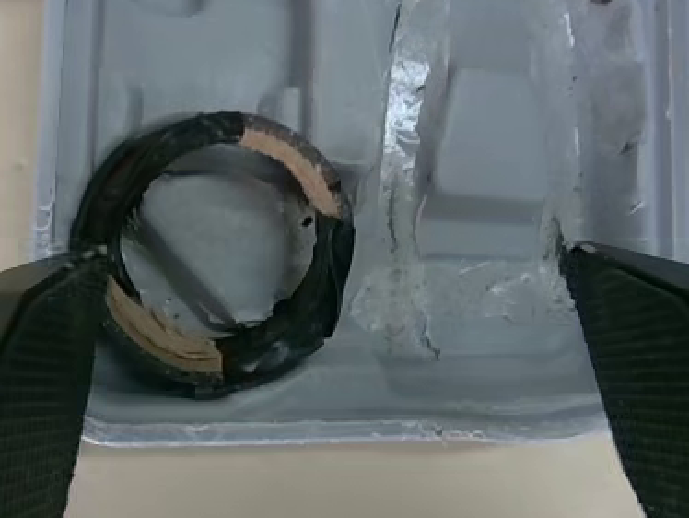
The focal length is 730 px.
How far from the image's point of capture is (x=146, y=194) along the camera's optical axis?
4.96 inches

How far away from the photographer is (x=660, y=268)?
0.294ft

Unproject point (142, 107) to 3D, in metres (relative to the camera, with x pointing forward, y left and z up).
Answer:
(0.126, 0.037, 0.027)

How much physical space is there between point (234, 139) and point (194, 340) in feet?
0.114

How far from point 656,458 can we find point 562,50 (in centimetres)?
10.3

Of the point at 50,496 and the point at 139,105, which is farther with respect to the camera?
the point at 139,105

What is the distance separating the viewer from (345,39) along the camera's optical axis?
0.465 feet

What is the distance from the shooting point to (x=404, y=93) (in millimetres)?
148

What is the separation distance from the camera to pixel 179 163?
0.419ft

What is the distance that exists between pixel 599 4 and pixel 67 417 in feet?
0.458

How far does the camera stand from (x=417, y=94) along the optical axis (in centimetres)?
15.0

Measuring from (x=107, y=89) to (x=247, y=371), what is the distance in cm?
5.4

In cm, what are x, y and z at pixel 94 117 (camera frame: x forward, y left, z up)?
(11.9, 4.3, 2.4)

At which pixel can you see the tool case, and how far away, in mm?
[503, 135], 157 mm

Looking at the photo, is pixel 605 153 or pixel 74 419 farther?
pixel 605 153

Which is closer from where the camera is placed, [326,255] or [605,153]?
[326,255]

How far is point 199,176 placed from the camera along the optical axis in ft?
0.426

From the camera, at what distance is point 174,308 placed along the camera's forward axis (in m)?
0.128
